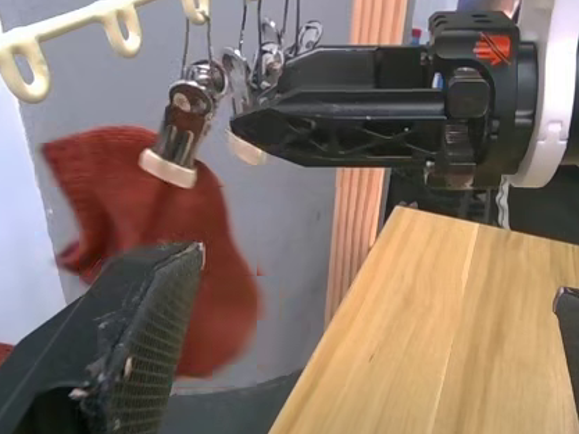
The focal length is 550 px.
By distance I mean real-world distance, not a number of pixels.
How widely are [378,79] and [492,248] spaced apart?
47.9 cm

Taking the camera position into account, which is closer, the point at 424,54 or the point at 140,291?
the point at 140,291

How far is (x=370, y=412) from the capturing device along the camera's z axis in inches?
15.51

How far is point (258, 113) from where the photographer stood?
7.03 inches

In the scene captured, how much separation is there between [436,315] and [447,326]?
0.057 ft

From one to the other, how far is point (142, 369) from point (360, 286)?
46.5cm

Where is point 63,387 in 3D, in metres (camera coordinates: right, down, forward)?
(-0.025, 0.019, 0.062)

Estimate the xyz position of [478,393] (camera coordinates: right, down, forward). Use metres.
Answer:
(0.153, 0.143, 0.425)

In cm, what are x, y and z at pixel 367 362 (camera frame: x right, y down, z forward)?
(6.3, 11.9, 43.9)

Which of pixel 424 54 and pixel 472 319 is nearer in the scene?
pixel 424 54

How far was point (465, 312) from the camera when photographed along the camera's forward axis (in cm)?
51.7

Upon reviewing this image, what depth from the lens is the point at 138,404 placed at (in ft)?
0.24

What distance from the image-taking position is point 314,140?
181 mm

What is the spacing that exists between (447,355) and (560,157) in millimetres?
314

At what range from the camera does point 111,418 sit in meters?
0.07

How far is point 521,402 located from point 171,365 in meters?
0.41

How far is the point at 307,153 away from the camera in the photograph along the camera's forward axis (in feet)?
0.61

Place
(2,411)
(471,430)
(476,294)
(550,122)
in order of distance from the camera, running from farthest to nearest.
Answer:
(476,294), (471,430), (550,122), (2,411)

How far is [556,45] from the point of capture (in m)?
0.17

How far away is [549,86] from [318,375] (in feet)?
0.98

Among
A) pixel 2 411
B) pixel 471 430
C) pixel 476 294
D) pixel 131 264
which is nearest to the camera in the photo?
pixel 2 411

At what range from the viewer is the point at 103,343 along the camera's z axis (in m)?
0.07
